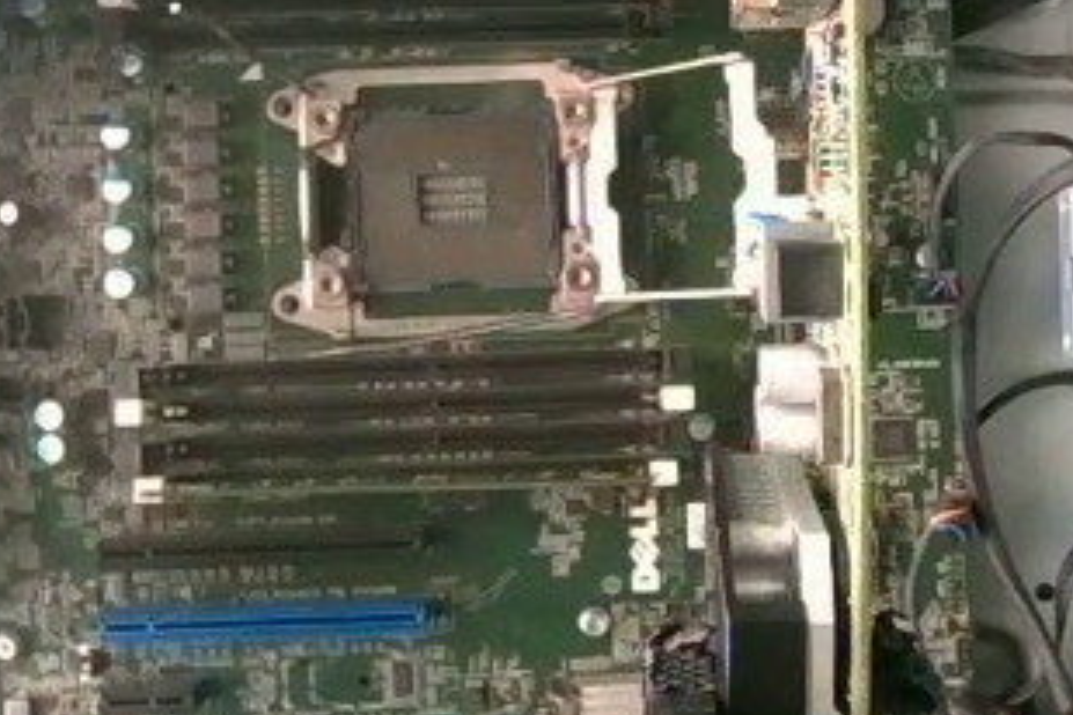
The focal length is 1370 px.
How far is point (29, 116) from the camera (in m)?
0.383
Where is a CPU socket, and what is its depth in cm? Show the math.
Pixel: (456, 178)
Edge pixels: (304, 203), (606, 196)
Span in the image = sqrt((606 - 304)^2 + (203 - 196)^2) = 302 px
Actual span ≈ 8.5 cm
Depth = focal length * actual span / span in the image = 1370 * 8.5 / 302 = 38.6 cm
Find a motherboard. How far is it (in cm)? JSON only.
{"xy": [324, 258], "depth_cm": 38.3}
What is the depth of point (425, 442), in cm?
38.3
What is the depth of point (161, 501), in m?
0.380
